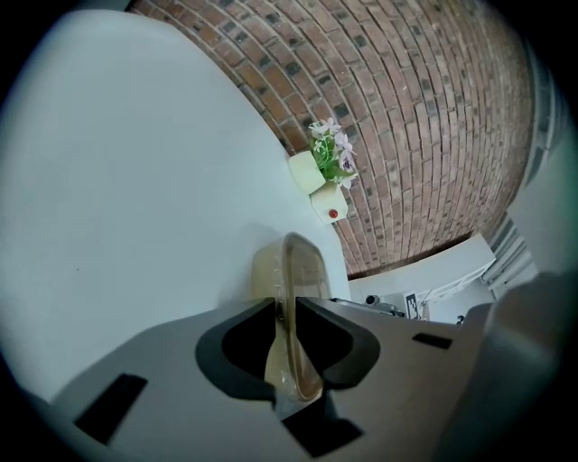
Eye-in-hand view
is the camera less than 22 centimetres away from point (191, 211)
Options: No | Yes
Yes
